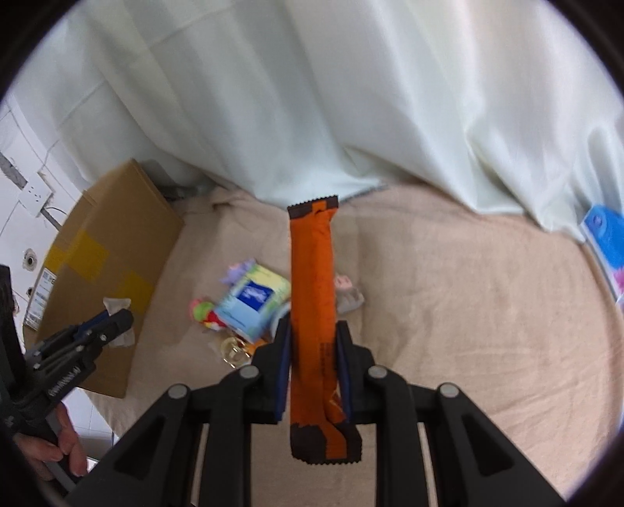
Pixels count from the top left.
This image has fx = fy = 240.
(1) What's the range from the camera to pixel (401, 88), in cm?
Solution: About 14.5 cm
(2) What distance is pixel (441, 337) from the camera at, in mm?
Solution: About 191 mm
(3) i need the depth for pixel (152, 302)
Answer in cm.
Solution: About 31.2 cm
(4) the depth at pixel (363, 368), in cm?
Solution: About 8.1 cm
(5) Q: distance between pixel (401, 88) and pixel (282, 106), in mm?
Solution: About 156 mm
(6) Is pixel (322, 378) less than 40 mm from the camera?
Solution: No
